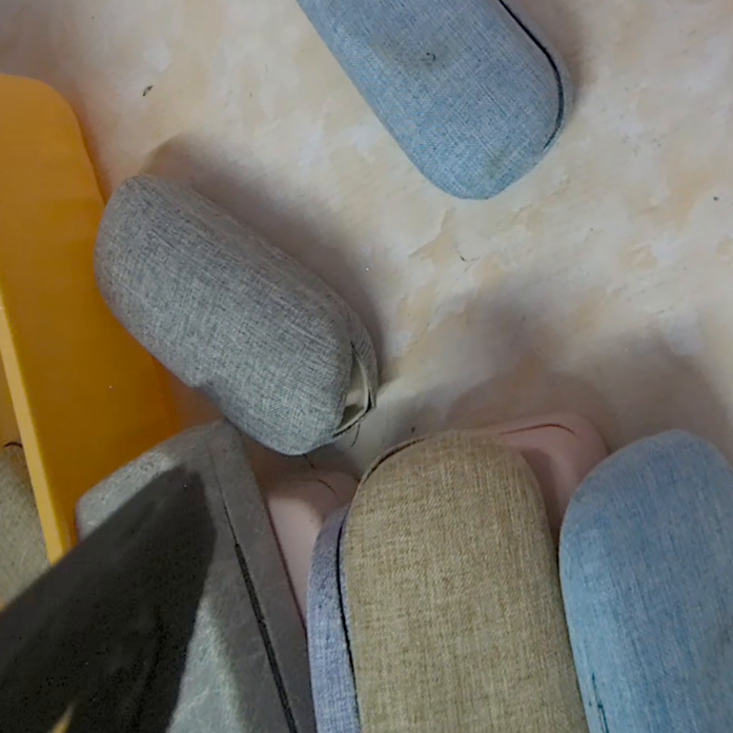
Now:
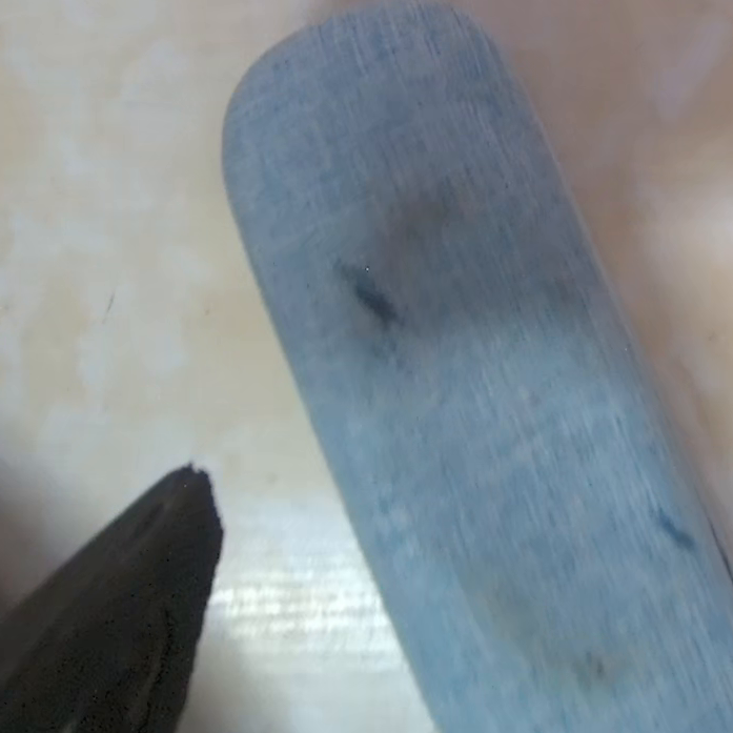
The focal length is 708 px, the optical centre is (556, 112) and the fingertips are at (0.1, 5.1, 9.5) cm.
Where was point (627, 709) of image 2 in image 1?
[451, 71]
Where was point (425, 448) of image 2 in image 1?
out of view
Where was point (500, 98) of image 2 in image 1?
out of view
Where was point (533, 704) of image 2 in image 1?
[411, 86]
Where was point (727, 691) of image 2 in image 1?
[502, 51]
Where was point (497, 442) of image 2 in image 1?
out of view
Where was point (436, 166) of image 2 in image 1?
out of view
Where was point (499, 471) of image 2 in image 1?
out of view
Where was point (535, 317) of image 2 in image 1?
out of view
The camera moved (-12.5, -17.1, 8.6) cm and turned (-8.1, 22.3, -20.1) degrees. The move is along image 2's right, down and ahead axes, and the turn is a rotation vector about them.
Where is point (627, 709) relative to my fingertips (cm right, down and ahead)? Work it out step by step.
Match in image 1: (451, 71)
Lens distortion: small
Corrected for the turn = (451, 71) rotated by (8.1, -22.3, 20.1) degrees = (180, -137)
Disparity in y = -137 - 709 = -846 px
Pixels from centre = -137 - 112 = -249 px
Depth = (focal length * move down - pixels from centre * move ahead) / disparity = (708 * (-17.1) - (-249) * 8.6) / (-846) = (-12106.8 - (-2141.4)) / (-846) = -9965.4 / (-846) = 11.8 cm
Right of the camera ≈ 1.2 cm
Down from the camera ≈ 9.3 cm
From the fingertips = (right, down, depth) - fingertips = (1.2, 9.3, 11.8) - (0.1, 5.1, 9.5) = (1.1, 4.2, 2.3) cm
Between the fingers? no
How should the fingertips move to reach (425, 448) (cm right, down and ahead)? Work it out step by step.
Match in image 1: out of view, so can't triangulate
Depth by eye ≈ 12.8 cm
Right of the camera ≈ -2.4 cm
Down from the camera ≈ 5.7 cm
From the fingertips = (right, down, depth) - fingertips = (-2.4, 5.7, 12.8) - (0.1, 5.1, 9.5) = (-2.5, 0.6, 3.3) cm
Between the fingers? no
